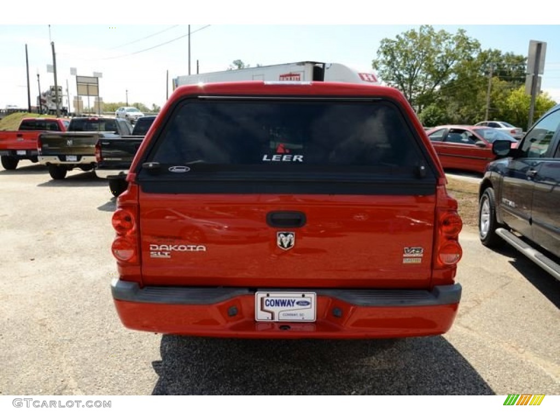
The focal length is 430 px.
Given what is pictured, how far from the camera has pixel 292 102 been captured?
109 inches

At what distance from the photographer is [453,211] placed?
256cm

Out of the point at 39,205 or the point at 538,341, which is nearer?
the point at 538,341

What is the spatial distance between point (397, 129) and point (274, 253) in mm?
1105

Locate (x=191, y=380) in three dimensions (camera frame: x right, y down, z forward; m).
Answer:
(-0.60, 1.16, 2.95)

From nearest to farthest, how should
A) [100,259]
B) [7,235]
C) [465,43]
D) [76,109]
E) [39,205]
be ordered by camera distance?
[100,259]
[7,235]
[39,205]
[465,43]
[76,109]

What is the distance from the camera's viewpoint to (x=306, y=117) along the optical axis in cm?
277

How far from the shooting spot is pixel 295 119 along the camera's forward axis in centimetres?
277

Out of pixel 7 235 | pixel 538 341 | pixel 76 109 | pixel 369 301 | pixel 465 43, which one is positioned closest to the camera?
pixel 369 301

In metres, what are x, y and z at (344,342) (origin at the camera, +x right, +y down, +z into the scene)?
(0.52, 1.06, 3.49)

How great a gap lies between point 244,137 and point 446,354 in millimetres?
2237

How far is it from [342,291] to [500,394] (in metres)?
1.31

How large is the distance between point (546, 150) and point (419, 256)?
3220 millimetres

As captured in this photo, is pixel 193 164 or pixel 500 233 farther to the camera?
pixel 500 233

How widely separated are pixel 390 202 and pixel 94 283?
3.58m

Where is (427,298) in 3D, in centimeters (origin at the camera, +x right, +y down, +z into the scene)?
(87, 52, 256)

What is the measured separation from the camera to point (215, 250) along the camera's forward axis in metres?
2.56

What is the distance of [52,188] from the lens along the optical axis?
11320 mm

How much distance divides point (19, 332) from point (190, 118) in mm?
2406

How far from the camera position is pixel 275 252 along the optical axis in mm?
2549

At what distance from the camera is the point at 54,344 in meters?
3.41

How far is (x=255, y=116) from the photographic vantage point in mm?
2750

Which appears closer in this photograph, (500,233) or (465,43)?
(500,233)
